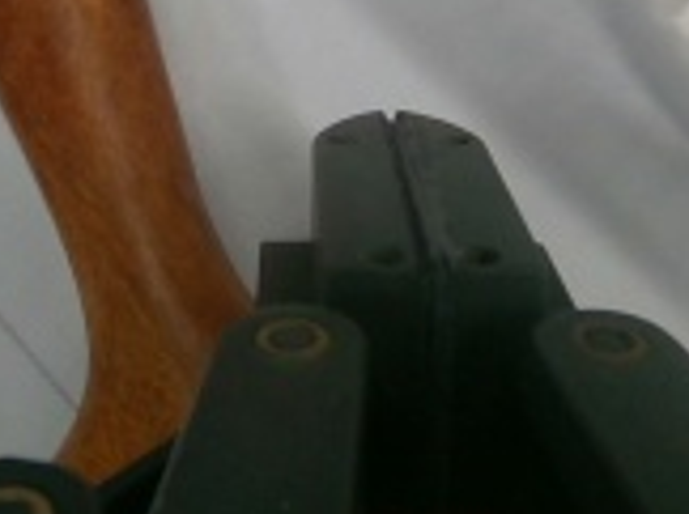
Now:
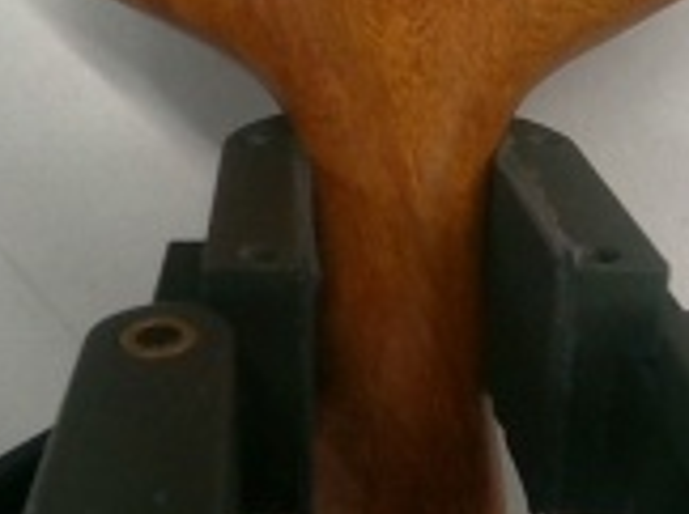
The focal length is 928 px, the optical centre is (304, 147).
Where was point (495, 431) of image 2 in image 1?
on the gripper
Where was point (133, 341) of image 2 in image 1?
on the gripper
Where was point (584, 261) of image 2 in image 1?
on the gripper
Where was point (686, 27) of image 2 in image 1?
out of view
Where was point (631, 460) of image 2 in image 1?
on the gripper
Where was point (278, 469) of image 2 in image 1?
on the gripper
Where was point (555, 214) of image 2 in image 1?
on the gripper
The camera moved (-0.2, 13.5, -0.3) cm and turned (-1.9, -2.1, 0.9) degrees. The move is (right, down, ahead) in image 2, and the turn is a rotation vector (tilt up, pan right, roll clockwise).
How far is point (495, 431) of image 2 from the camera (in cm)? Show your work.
Match in image 1: it moves with the camera, so can't triangulate
Depth ~ 8.8 cm
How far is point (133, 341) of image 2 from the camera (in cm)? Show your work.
Match in image 1: it moves with the camera, so can't triangulate
Depth ~ 6.9 cm
